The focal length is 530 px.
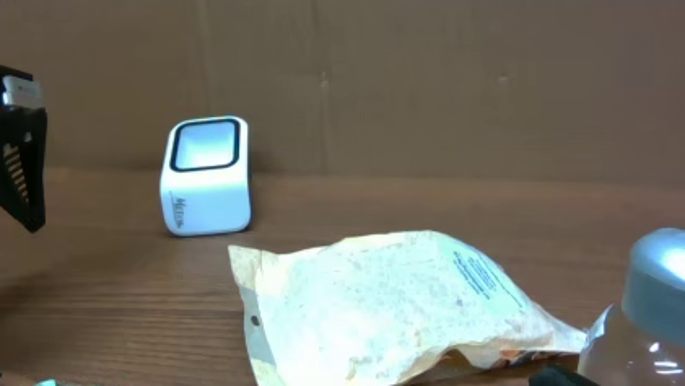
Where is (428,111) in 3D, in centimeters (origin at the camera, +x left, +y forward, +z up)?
(-9.3, 59.9, 9.0)

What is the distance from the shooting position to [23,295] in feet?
1.45

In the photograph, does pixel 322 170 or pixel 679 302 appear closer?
pixel 679 302

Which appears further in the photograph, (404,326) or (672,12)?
(672,12)

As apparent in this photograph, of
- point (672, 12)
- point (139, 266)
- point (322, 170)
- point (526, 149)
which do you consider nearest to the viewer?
point (139, 266)

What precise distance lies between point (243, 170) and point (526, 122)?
302 millimetres

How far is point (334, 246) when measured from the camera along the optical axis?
0.39m

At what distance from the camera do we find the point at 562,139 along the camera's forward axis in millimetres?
582

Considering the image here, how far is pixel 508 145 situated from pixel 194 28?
15.07 inches

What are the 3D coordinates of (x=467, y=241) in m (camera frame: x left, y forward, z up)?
(-0.111, 0.496, -0.044)

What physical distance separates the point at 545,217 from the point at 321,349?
0.31 meters

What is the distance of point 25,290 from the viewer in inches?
17.72

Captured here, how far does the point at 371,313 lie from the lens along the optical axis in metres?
0.34

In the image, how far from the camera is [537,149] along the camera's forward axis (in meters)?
0.59

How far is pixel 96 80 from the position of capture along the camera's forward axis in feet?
2.21

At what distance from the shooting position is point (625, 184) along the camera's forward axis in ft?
1.92

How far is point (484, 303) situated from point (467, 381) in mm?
51

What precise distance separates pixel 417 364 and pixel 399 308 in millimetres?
40

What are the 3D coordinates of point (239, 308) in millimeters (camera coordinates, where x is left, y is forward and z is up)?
(83, 417, -93)

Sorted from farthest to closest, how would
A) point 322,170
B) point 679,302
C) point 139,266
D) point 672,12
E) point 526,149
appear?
point 322,170
point 526,149
point 672,12
point 139,266
point 679,302

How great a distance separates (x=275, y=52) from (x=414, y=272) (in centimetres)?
34.1

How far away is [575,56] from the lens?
21.48 inches
